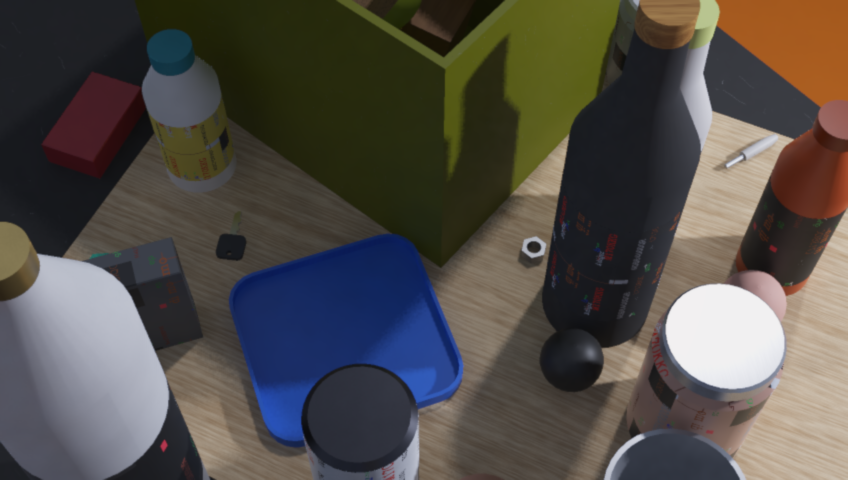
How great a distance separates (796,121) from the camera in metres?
0.919

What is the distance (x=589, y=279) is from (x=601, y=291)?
13 millimetres

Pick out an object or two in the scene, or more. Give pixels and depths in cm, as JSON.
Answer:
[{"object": "bottle", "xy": [625, 184], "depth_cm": 65.1}, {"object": "can", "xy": [361, 426], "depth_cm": 65.1}]

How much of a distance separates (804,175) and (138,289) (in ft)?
1.391

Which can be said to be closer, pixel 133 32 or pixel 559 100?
pixel 559 100

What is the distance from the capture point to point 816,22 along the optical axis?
7.192 feet

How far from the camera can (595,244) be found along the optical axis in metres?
0.705

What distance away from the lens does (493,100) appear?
0.746 m

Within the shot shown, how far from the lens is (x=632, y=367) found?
2.639ft

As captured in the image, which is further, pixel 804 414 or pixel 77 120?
pixel 77 120

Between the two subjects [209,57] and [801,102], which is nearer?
[209,57]

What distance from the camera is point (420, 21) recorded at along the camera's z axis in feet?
2.811

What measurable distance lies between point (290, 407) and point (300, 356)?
0.038 meters

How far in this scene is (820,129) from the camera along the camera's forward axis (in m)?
0.703

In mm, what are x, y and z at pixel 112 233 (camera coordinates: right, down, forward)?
(-230, -5, 863)

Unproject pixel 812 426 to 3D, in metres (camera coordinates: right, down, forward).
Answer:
(0.259, 0.124, 0.781)

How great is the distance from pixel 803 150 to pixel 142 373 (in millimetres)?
422

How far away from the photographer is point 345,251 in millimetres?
847
